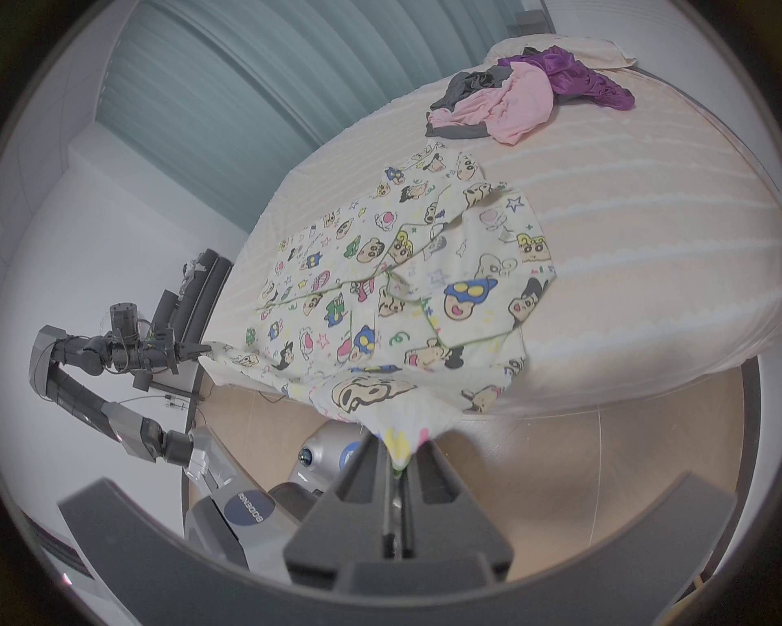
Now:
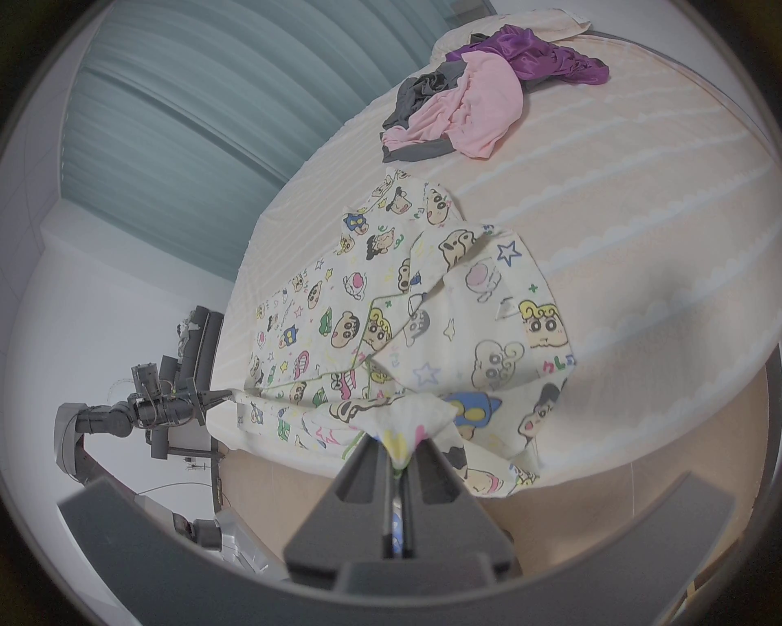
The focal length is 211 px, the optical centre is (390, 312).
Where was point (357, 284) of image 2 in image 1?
[387, 220]
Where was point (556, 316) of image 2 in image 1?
[544, 243]
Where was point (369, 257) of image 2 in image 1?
[402, 200]
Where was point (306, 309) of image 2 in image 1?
[334, 239]
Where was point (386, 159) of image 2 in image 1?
[429, 134]
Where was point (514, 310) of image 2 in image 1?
[513, 238]
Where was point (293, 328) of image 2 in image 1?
[318, 254]
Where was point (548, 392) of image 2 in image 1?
[533, 285]
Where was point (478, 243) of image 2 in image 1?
[493, 194]
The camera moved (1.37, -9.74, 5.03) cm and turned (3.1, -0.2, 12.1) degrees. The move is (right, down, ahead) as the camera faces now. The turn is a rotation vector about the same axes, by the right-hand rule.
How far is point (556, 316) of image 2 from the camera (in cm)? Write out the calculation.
Same point in image 1: (544, 243)
Lens distortion: too large to triangulate
Depth by eye ≈ 14.0 cm
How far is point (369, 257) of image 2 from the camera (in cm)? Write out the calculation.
Same point in image 1: (402, 200)
Lens distortion: too large to triangulate
Depth by eye ≈ 31.1 cm
